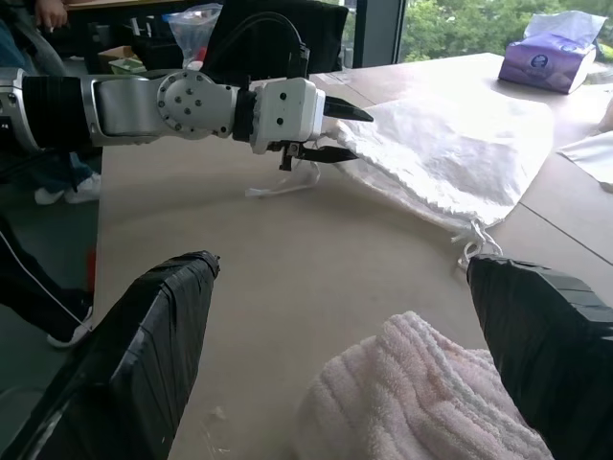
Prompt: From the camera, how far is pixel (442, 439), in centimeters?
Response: 17.0 centimeters.

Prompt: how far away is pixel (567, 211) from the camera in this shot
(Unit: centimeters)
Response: 35.0 centimeters.

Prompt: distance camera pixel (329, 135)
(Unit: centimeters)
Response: 37.9 centimeters.

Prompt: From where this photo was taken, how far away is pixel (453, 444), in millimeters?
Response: 166 millimeters.

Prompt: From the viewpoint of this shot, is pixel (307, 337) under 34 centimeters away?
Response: Yep.

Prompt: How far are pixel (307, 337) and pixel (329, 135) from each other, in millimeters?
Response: 215 millimeters.

